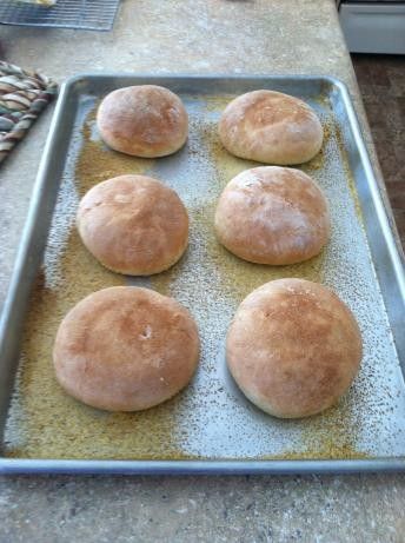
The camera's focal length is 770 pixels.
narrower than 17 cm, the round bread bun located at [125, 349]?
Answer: yes
